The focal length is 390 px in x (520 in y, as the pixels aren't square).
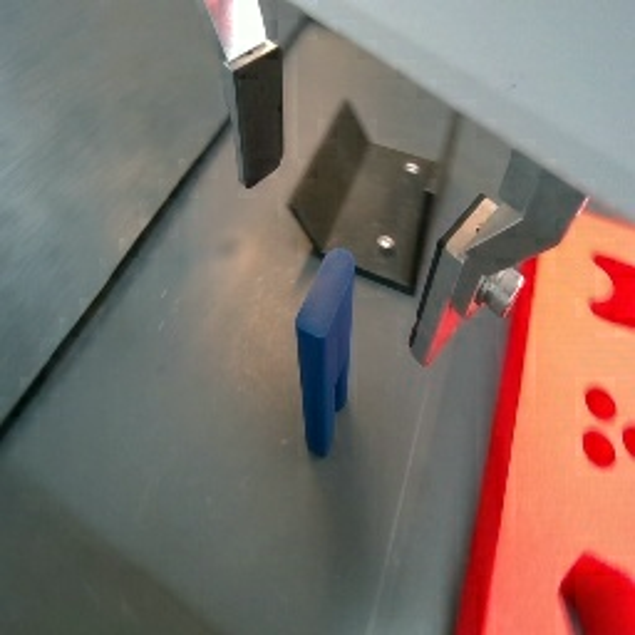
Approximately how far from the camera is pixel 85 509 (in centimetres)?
23.4

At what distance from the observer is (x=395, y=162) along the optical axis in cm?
35.9

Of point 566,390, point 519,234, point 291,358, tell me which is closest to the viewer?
point 519,234

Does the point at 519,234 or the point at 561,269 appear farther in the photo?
the point at 561,269

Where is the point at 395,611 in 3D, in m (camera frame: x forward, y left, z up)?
(0.203, -0.045, -0.115)

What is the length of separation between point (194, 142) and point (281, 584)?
0.989ft

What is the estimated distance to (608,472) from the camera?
18.1cm

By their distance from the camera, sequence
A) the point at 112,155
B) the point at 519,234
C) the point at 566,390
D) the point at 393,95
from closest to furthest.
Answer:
the point at 519,234, the point at 566,390, the point at 112,155, the point at 393,95

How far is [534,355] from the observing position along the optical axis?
0.693 ft

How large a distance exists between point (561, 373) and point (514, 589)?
91 mm

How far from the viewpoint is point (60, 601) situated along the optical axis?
18.1 cm

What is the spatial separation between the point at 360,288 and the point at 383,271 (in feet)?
0.065

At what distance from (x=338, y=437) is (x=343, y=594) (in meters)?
0.068

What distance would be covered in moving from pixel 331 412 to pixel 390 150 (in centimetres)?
23.0

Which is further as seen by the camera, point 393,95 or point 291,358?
point 393,95

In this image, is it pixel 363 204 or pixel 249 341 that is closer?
pixel 249 341

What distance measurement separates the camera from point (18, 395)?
10.27 inches

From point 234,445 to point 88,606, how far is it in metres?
0.097

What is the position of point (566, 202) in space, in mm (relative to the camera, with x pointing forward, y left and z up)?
(81, -54, 19)

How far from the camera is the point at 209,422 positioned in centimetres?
25.7

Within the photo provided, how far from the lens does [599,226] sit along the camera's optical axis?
0.253 m

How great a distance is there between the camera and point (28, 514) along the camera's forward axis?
0.218m

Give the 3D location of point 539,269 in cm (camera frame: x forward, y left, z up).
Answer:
(23.9, -14.2, 2.4)
